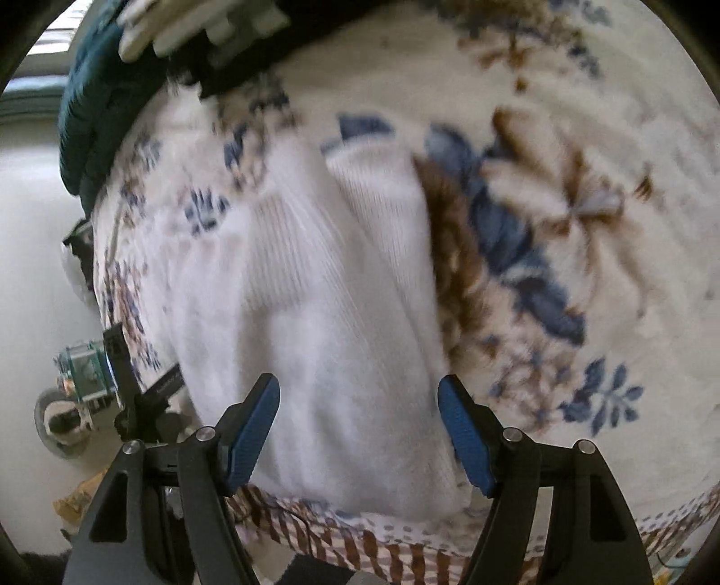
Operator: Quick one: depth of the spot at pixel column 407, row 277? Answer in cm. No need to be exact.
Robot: Approx. 14 cm
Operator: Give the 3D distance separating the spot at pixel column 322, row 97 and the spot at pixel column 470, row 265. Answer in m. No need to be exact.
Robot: Approx. 0.17 m
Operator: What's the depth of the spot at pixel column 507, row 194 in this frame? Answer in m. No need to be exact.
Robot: Approx. 0.13 m
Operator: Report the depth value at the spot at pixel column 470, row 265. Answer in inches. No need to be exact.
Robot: Approx. 6 in
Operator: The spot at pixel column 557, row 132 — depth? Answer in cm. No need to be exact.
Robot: Approx. 11 cm
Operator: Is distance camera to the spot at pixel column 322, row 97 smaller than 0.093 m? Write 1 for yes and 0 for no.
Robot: 0
